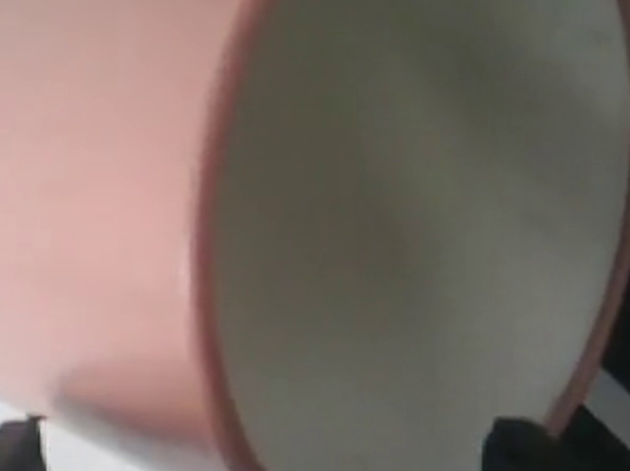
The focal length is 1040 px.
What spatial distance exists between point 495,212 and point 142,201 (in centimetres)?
6.7

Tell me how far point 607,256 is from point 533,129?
20 mm

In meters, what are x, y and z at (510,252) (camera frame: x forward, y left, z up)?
(0.149, -0.028, -0.002)

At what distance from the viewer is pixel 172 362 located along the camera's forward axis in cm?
9.9

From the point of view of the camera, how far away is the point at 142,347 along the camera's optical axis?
101mm

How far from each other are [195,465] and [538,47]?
0.241 feet

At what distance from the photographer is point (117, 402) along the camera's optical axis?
110 millimetres

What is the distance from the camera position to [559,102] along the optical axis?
0.14 meters

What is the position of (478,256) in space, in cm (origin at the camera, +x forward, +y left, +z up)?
(14.9, -2.3, -0.3)

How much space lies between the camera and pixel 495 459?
114 mm

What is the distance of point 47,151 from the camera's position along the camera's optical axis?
0.11 meters

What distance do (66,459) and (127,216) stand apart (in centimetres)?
28.8

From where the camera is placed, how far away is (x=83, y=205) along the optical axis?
0.10m

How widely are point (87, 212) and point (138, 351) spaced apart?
0.049 feet

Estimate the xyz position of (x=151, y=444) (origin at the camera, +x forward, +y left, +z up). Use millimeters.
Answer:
(110, 17, -22)

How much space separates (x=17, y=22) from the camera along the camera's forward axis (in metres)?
0.12

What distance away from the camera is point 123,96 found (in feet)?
0.33

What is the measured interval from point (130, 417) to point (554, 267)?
68 mm
